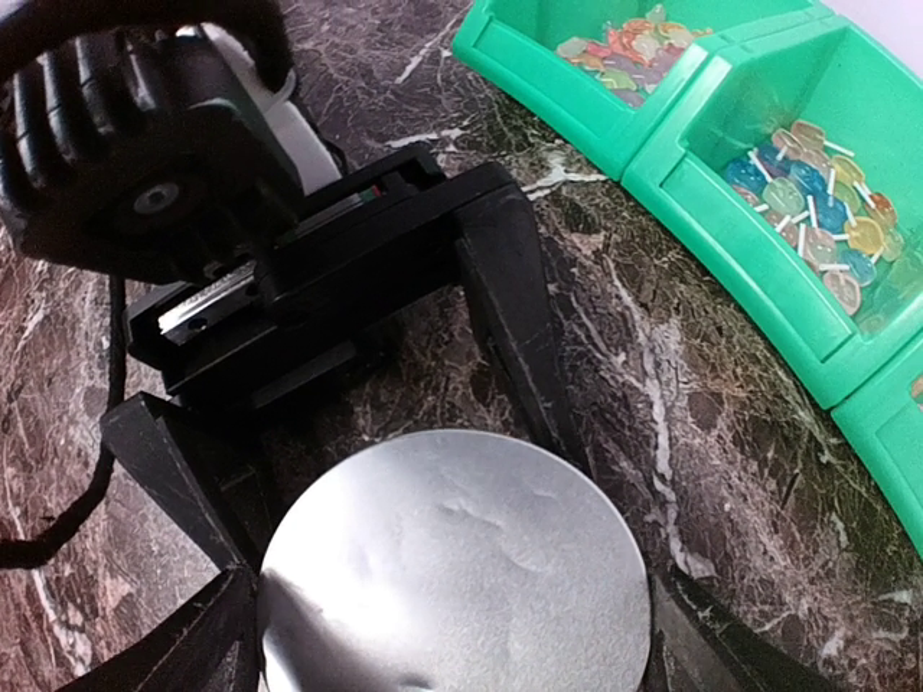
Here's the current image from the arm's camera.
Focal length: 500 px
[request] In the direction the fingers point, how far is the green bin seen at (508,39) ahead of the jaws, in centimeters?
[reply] Approx. 18.5 centimeters.
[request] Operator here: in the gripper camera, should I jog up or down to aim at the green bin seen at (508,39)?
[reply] Up.
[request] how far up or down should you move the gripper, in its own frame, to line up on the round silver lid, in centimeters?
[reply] Up: 1.1 centimeters.
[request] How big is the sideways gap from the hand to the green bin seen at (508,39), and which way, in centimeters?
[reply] Right: 2.8 centimeters.
